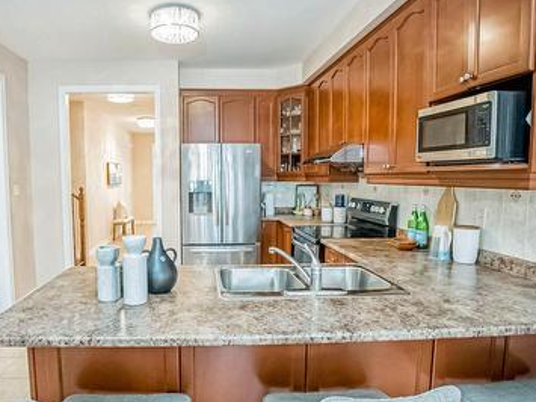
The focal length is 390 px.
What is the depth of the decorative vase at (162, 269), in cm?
153.1
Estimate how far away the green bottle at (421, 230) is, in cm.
248.6
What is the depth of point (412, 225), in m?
2.557
